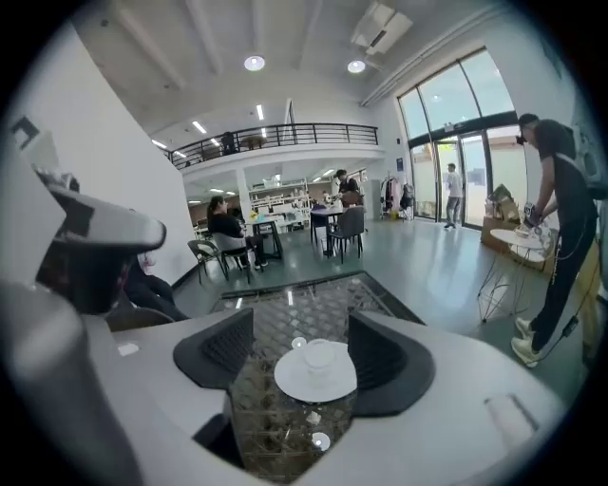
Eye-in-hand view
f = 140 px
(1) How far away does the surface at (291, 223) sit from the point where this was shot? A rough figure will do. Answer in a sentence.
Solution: Relative to the camera, the surface at (291, 223) sits at a depth of 4.4 m.
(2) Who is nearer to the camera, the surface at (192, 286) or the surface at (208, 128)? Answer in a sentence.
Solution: When the surface at (192, 286) and the surface at (208, 128) are compared by distance to the camera, the closer is the surface at (192, 286).
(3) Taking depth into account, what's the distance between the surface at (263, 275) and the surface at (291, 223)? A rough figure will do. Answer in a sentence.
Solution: The surface at (263, 275) and the surface at (291, 223) are 2.6 m apart.
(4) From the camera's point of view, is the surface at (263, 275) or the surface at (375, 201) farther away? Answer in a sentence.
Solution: Of the surface at (375, 201) and the surface at (263, 275), the one farther from the camera is the surface at (375, 201).
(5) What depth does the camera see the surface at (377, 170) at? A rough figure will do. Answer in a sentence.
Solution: The depth at the surface at (377, 170) is 4.9 m.
